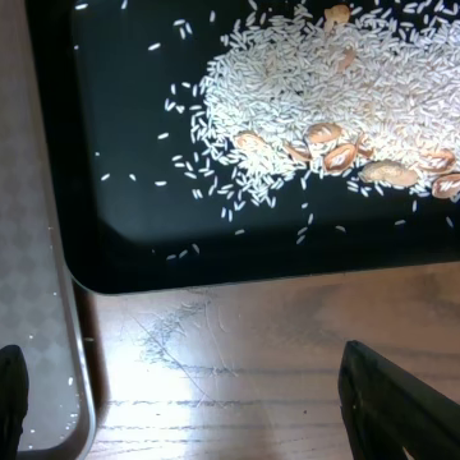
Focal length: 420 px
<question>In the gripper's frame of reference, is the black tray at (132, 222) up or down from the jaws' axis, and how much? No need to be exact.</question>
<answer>The up/down move of the end effector in its own frame that lines it up with the black tray at (132, 222) is 3 cm down.</answer>
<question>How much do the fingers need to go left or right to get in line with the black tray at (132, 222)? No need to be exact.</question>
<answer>I need to move sideways to line up with the black tray at (132, 222), and the move is 3 cm to the left.</answer>
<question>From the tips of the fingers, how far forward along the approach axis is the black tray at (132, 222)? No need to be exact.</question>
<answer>Along where the gripper points, the separation between its tips and the black tray at (132, 222) is 17 cm.</answer>
